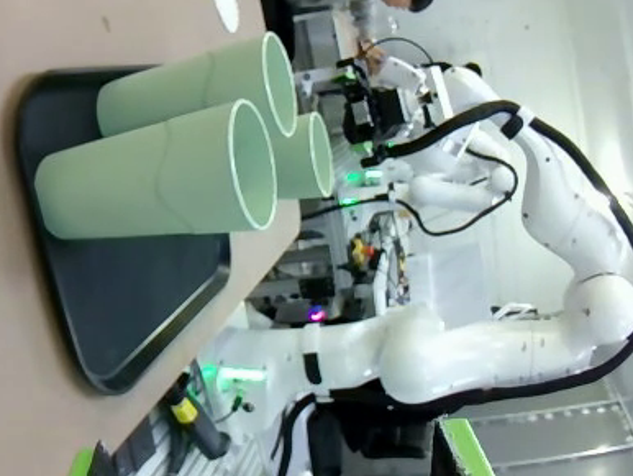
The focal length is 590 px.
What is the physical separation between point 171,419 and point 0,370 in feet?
1.715

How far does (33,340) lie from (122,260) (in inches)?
5.31

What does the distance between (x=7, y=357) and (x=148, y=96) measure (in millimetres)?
233

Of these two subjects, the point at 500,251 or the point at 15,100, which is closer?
the point at 15,100

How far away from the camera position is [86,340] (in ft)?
1.423

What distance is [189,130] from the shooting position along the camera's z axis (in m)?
0.358

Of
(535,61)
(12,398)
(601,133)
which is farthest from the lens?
(535,61)

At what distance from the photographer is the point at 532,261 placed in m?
5.335

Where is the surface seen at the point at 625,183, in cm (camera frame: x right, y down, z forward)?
(237.4, -40.1, 414.3)

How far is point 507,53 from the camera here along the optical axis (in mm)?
4935

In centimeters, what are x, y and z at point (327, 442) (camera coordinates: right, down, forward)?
(5.9, 85.8, 242.3)

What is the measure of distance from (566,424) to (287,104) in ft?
14.243

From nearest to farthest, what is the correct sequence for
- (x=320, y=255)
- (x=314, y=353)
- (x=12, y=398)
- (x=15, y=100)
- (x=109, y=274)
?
(x=12, y=398), (x=15, y=100), (x=109, y=274), (x=314, y=353), (x=320, y=255)

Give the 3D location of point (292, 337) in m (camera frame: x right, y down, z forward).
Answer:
(-0.037, 0.164, 0.978)

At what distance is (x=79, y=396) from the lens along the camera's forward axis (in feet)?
1.376

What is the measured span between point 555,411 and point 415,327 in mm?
3947

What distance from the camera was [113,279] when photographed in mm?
484

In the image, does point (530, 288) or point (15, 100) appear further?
point (530, 288)

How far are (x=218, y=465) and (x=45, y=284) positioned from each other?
67.7 centimetres

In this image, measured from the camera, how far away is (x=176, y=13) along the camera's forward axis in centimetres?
66.9

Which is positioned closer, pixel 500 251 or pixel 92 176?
pixel 92 176

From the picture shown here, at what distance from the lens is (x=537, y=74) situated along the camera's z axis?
491.4 cm

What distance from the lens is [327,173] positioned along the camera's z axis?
602mm
